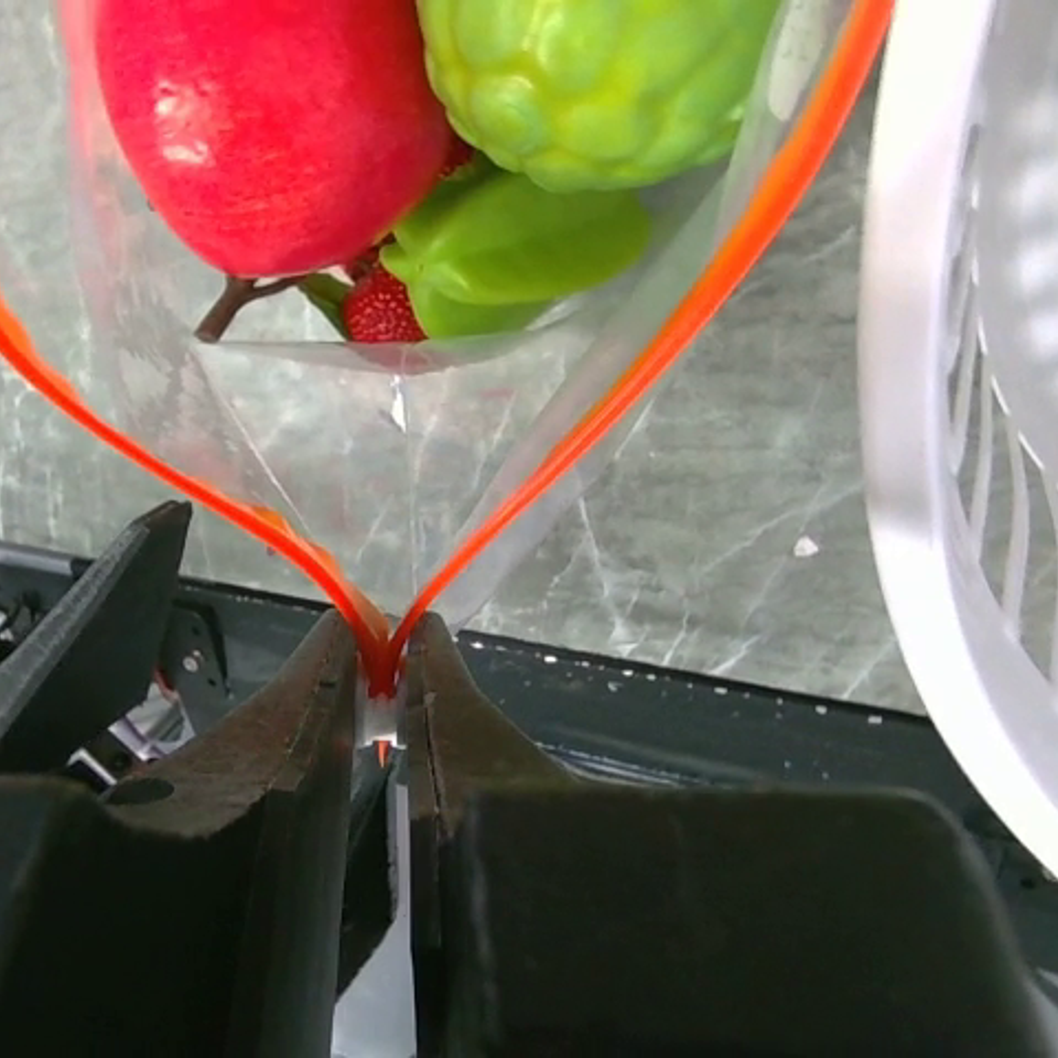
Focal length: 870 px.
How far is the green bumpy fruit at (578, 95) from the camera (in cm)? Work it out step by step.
Actual size ≈ 5.8 cm
Edges: (439, 95), (746, 95)
Size in the image = 746 − 439 = 307 px
Distance = focal length × actual size / size in the image = 870 × 5.8 / 307 = 16.4 cm
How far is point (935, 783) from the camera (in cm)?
36.2
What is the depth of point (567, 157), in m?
0.171
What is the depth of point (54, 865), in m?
0.032
